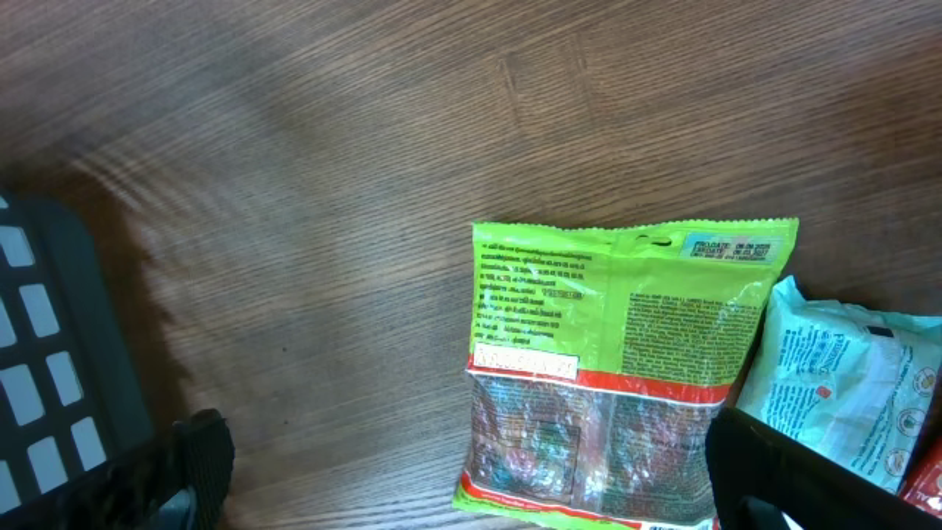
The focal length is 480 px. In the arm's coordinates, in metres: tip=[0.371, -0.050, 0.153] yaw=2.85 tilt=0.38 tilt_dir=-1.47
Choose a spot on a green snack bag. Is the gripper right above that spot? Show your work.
Green snack bag: pixel (620, 309)
Where the gripper would land: (514, 308)
Error right in the image ≈ 0.048 m
Error up in the image ≈ 0.002 m
Image right, in the arm's axes = (cos(yaw), sin(yaw)) = (cos(2.85), sin(2.85)) = (-0.958, 0.287)
Image up, in the arm's axes = (-sin(yaw), cos(yaw)) = (-0.287, -0.958)
Move = error right × image right + error up × image up = 0.048 × (-0.958, 0.287) + 0.002 × (-0.287, -0.958) = (-0.047, 0.012) m
Target = tip + move = (0.371, -0.050) + (-0.047, 0.012) = (0.324, -0.038) m
Length of the move = √((-0.047)² + 0.012²) = 0.049 m
Lined up (within 0.02 m)? 0.049 ≥ 0.02, so no
